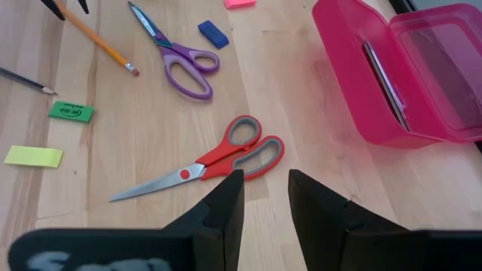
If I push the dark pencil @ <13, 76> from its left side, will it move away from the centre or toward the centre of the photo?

toward the centre

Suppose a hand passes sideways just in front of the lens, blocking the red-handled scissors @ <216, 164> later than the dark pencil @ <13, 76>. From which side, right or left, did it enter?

left

